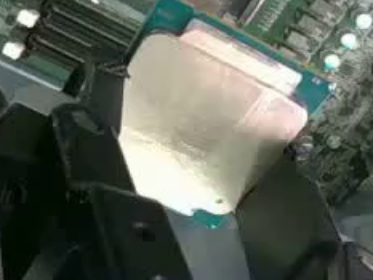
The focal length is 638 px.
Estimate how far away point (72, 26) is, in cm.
33.4
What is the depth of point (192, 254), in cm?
30.5
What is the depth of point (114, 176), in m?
0.099
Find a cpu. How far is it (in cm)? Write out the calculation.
Position in the image: (197, 125)
Opposite edges: (125, 79), (276, 157)
Apparent size = sqrt((276 - 125)**2 + (157 - 79)**2) = 170 px
Physical size ~ 4.0 cm
Depth = focal length * physical size / apparent size = 638 * 4.0 / 170 = 15.0 cm
